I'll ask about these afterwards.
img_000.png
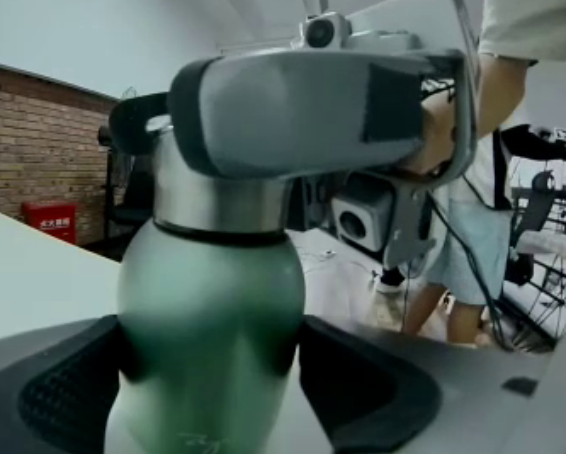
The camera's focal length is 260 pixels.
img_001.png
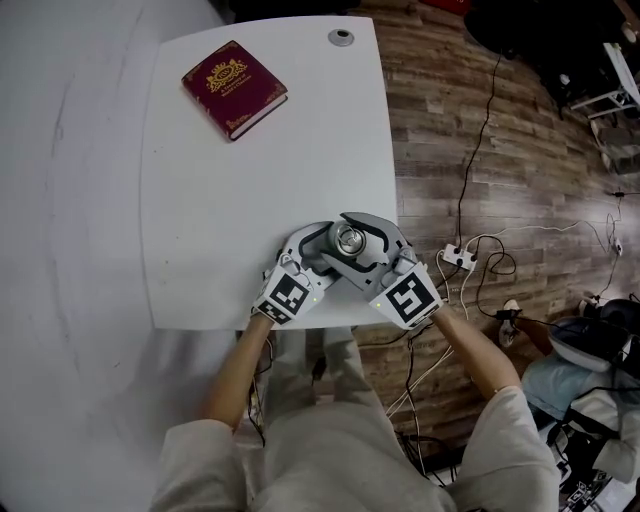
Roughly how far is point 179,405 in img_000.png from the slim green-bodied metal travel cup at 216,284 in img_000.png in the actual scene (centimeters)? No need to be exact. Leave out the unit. 4
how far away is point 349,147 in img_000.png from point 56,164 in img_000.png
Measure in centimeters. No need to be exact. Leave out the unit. 225
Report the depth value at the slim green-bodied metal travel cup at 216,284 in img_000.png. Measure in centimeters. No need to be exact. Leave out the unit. 7
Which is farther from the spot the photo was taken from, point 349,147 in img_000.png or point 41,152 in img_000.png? point 41,152 in img_000.png
